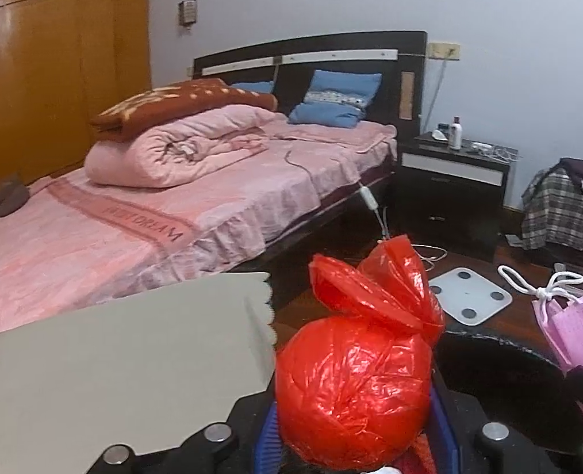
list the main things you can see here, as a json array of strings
["bed", "pink bedding", "folded quilts", "blue pillows", "dark headboard", "nightstand", "small bottle", "red plastic bag", "bathroom scale", "power strip with a cord", "checked fabric", "wooden wardrobe"]
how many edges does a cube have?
a cube has 12 edges.
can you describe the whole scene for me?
it's a bedroom with a bed covered in pink bedding, with folded quilts and blue pillows on top and a dark nightstand beside it. in the foreground the gripper is holding up a tied red plastic bag. a pale panel with a scalloped edge is on the left, and there's a scale on the dark floor behind.
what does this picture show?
a gripper holding a tied red plastic bag in a bedroom with a pink-covered bed.
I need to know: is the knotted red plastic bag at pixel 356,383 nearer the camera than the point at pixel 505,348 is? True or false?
true
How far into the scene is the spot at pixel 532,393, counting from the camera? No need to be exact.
12 in from the camera.
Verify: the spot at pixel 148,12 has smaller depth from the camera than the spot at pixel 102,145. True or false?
false
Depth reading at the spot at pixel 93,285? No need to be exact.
It's roughly 29 in from the lens.
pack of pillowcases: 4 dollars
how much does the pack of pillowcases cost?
4 dollars
